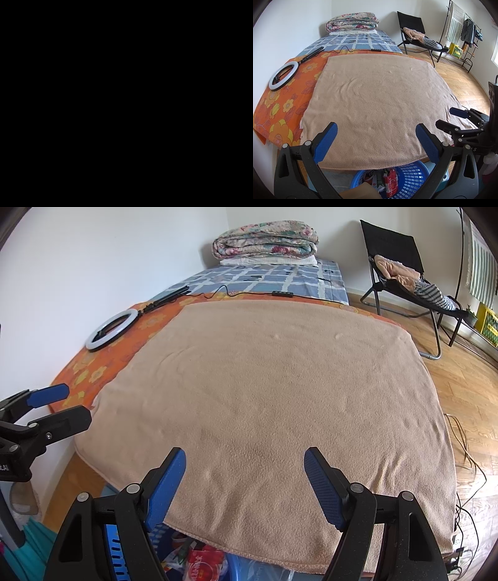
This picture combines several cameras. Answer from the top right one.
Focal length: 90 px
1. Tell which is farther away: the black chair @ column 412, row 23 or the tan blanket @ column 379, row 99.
black chair
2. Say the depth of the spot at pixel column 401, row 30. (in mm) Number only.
1143
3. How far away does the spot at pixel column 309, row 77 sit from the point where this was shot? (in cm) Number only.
35.3
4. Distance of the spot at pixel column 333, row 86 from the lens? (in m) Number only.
0.317
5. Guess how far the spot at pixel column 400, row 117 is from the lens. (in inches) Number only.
10.3
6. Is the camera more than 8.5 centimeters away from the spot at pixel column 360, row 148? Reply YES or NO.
YES
